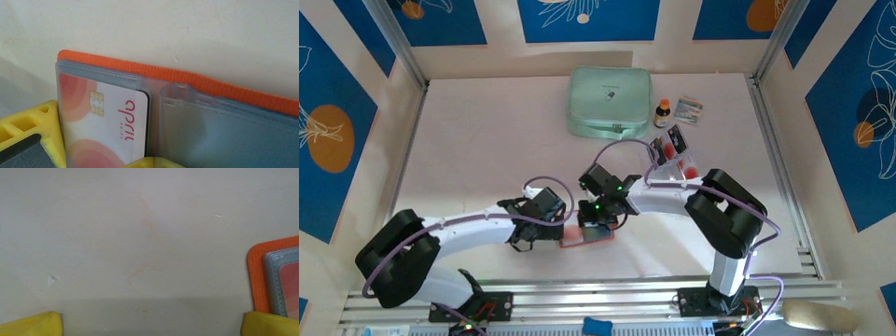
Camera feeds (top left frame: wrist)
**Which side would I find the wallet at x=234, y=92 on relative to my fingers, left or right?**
Right

